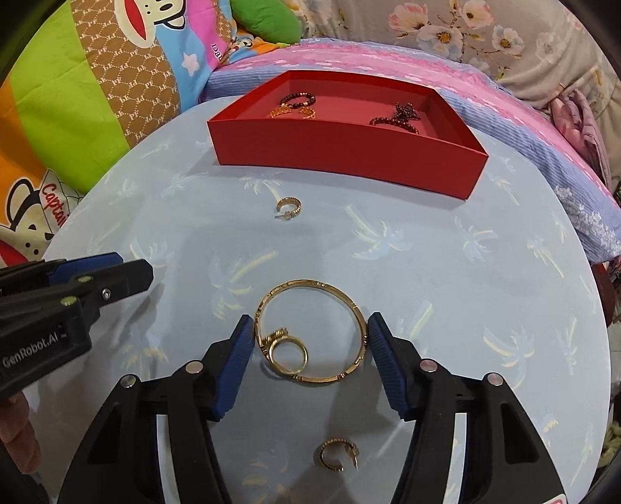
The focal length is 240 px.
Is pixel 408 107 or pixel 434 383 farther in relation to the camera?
pixel 408 107

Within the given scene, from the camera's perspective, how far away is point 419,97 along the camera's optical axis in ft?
0.955

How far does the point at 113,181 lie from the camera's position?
0.220 meters

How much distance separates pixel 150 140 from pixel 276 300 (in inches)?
13.65

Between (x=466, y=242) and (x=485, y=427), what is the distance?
14.3 centimetres

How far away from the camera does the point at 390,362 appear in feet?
0.271

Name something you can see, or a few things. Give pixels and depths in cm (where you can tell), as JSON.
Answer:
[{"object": "gold hoop earring", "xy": [288, 207]}, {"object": "gold bangle", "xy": [310, 329]}, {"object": "gold ring", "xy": [287, 355]}, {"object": "red tray", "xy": [349, 147], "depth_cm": 17.2}]

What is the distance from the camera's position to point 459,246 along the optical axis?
0.152 meters

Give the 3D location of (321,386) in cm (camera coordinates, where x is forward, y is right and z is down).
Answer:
(10.6, 0.5, 6.1)

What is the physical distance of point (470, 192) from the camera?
17.2 cm

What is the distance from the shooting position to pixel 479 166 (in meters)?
0.149

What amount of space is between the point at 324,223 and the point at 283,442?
0.136 metres

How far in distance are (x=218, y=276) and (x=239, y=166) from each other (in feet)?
0.393

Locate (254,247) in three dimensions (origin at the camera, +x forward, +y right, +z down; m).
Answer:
(0.154, -0.037, -0.008)

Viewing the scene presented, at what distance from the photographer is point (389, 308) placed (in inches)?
5.06

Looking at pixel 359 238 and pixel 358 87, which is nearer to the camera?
pixel 359 238

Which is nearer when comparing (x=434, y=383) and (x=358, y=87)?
(x=434, y=383)

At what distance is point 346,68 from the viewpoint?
1.205 ft
